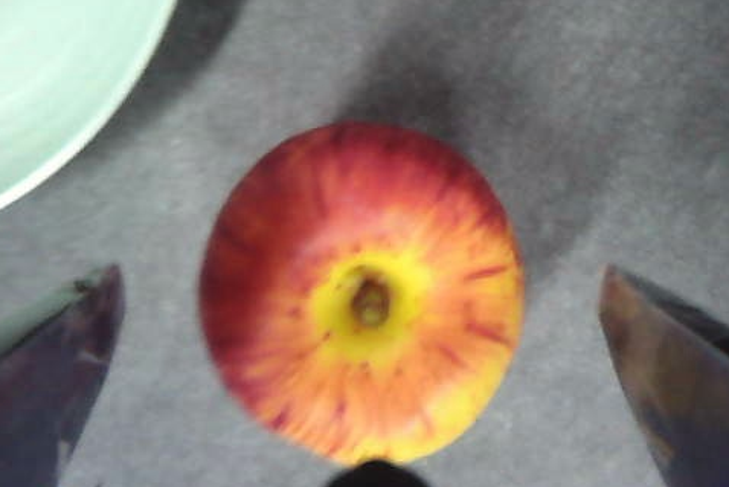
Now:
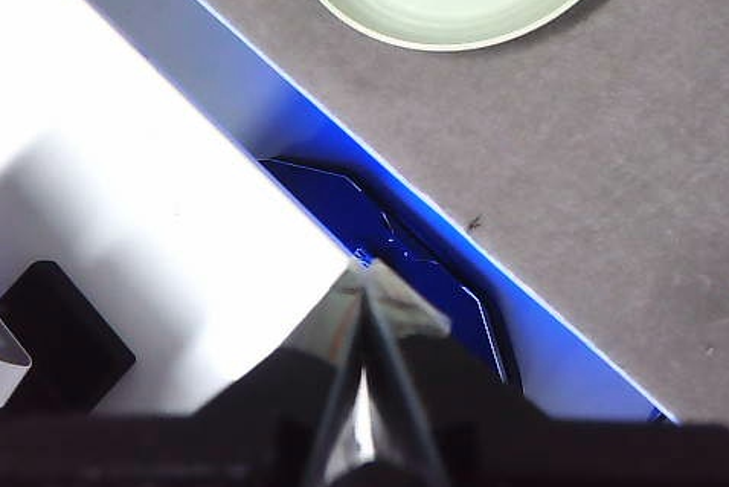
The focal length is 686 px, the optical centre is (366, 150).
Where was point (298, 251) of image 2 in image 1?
out of view
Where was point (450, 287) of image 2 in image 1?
hidden
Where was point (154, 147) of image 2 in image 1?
out of view
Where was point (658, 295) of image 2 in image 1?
out of view
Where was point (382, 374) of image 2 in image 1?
on the gripper
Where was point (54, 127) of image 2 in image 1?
out of view
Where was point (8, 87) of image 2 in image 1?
out of view
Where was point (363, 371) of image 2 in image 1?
on the gripper
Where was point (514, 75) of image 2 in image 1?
[97, 217]
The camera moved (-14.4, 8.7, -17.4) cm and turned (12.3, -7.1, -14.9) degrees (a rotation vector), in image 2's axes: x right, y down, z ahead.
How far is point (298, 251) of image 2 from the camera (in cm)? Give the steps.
Match in image 1: out of view, so can't triangulate
Depth ≈ 38.5 cm
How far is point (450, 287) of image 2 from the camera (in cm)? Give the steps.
Match in image 1: hidden, so can't triangulate
Depth ≈ 101.4 cm
